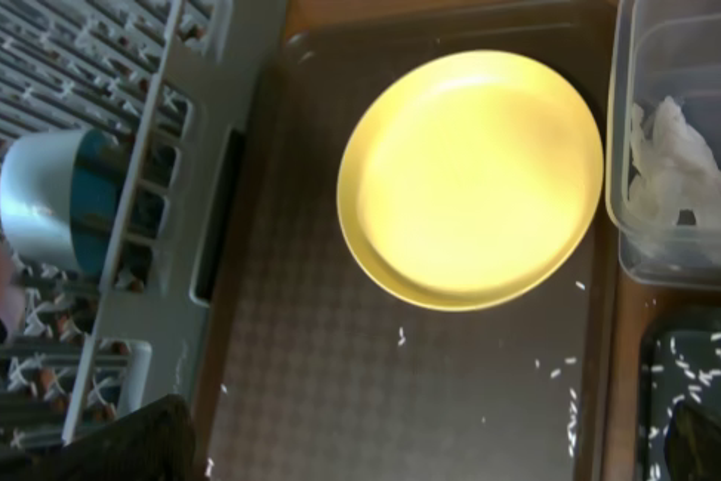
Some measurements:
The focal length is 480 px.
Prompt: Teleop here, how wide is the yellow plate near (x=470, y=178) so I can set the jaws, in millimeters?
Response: 190 millimeters.

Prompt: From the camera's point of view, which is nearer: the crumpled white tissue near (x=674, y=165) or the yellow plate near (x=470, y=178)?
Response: The crumpled white tissue.

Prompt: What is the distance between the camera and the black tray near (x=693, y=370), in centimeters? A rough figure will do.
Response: 27 centimeters.

